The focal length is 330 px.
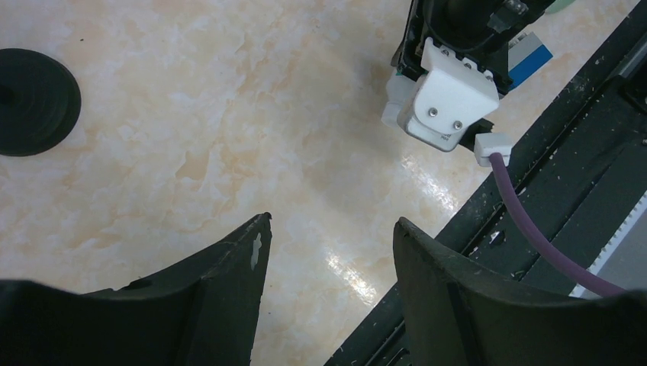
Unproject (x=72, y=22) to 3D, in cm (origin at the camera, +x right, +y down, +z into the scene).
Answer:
(-27.6, -17.3, 35.1)

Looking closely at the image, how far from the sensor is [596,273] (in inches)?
14.87

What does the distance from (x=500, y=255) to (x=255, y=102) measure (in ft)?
1.061

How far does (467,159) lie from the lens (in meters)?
0.383

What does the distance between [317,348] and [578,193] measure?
1.156ft

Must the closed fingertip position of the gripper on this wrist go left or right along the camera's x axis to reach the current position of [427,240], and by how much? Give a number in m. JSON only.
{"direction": "right", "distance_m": 0.033}

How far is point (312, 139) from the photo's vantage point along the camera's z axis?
0.366 m

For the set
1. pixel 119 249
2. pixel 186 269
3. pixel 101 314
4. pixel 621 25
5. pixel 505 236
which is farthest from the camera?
pixel 621 25

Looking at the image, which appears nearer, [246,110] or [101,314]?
[101,314]

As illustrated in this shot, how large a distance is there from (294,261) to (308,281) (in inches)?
1.00

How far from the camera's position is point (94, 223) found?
0.331 m

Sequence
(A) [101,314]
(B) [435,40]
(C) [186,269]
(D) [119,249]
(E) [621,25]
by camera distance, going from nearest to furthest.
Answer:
(A) [101,314] → (C) [186,269] → (B) [435,40] → (D) [119,249] → (E) [621,25]

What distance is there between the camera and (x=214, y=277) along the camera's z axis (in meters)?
0.080

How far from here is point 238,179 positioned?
1.155 ft

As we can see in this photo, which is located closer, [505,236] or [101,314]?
[101,314]

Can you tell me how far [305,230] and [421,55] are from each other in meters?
0.205

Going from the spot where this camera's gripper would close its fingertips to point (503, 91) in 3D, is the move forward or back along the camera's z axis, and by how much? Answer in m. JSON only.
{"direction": "forward", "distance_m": 0.101}

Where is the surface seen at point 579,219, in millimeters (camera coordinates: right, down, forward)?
(294, 42, 382)

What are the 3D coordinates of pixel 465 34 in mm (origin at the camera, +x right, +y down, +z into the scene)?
(100, -108, 239)

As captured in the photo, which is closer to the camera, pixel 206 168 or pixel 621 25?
pixel 206 168

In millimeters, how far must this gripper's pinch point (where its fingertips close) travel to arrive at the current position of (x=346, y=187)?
216

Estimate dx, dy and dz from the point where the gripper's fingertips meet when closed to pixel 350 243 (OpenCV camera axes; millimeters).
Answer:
(24, 46, 208)

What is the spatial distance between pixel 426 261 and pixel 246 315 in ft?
0.199

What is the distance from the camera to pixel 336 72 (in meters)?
0.378

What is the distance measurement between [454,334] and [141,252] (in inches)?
13.42

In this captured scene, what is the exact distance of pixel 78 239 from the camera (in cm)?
32.8

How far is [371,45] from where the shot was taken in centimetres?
38.6
